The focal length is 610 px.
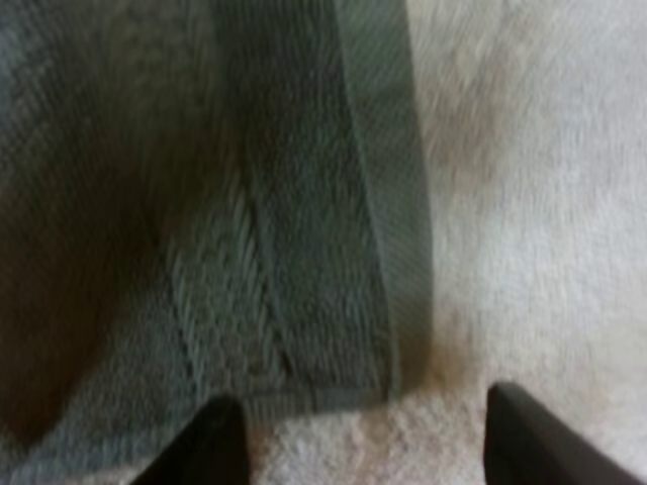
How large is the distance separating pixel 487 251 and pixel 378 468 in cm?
6.7

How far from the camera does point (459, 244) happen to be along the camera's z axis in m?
0.17

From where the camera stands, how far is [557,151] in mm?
168

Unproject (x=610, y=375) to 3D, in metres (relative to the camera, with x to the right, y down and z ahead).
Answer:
(0.076, 0.034, 0.174)

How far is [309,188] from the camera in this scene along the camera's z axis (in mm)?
162

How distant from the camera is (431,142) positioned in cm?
16.4

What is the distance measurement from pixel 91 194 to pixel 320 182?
0.192ft

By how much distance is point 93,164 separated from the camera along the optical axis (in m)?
0.16

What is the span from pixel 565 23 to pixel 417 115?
0.05 m

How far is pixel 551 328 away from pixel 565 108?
60 mm

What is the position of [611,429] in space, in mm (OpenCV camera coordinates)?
(77, 50, 176)

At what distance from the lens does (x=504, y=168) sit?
16.7 centimetres

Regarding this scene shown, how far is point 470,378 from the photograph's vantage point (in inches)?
6.75

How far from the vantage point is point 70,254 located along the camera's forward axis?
159mm

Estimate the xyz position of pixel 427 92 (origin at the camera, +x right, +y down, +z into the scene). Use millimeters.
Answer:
(24, -42, 163)

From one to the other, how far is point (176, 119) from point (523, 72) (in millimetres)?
92

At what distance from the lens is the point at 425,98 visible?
0.535 ft

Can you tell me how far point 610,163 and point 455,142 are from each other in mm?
43
